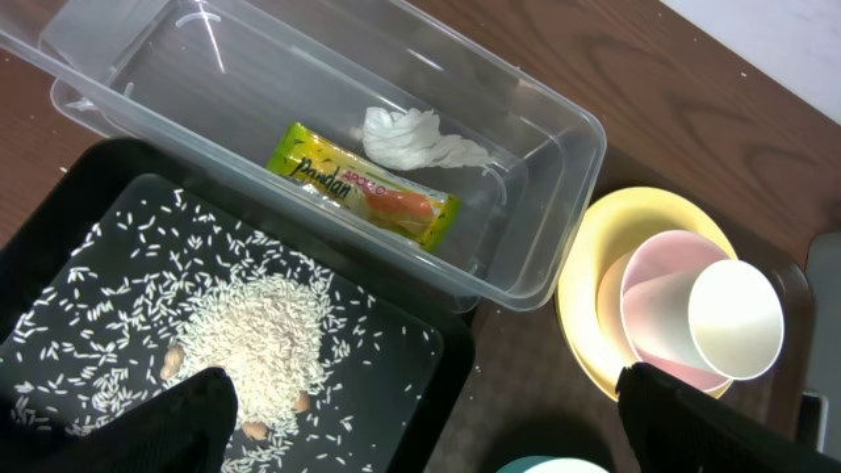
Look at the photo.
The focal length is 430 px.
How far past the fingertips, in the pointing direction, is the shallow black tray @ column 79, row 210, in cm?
17.6 centimeters.

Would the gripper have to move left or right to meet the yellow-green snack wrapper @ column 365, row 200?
Left.

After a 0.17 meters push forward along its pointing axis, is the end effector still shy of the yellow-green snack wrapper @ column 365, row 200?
Yep.

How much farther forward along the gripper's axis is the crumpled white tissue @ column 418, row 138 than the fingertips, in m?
0.234 meters.

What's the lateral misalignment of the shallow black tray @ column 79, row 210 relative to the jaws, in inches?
Left by 8.6 inches.

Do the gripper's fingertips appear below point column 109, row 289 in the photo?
Yep.

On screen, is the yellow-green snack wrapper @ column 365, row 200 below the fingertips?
Nope.

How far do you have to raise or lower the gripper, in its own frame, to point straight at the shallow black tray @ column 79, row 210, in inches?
Down by 1.2 inches.

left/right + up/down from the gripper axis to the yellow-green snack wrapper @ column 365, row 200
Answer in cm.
Left by 4.2 centimeters / down by 4.0 centimeters.

